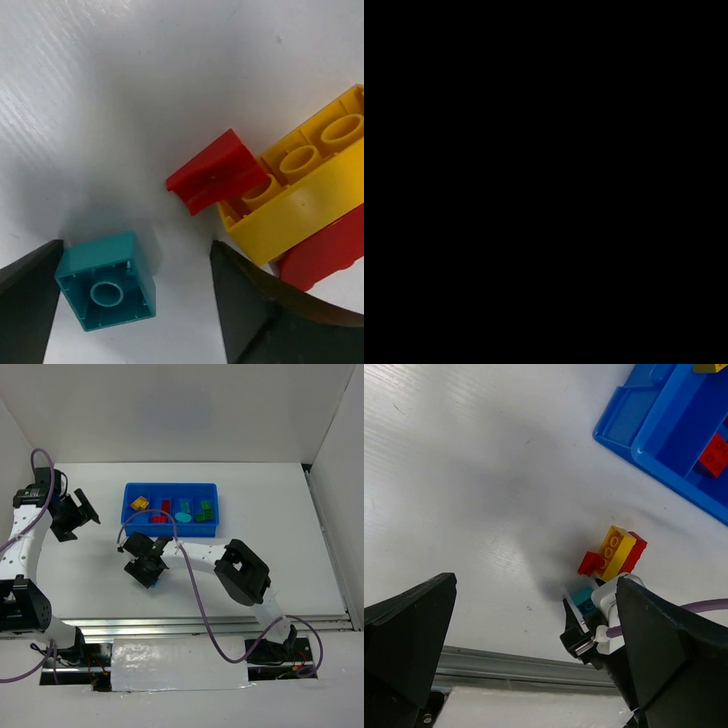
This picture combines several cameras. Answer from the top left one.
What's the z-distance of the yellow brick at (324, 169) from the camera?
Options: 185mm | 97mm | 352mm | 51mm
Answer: 97mm
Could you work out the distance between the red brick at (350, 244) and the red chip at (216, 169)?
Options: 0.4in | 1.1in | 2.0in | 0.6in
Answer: 2.0in
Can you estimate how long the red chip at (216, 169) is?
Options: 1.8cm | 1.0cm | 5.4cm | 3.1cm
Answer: 3.1cm
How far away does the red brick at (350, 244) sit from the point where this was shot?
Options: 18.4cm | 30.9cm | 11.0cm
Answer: 11.0cm
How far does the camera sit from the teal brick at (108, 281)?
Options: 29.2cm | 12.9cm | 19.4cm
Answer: 12.9cm
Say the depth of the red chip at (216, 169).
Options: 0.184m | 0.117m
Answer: 0.117m
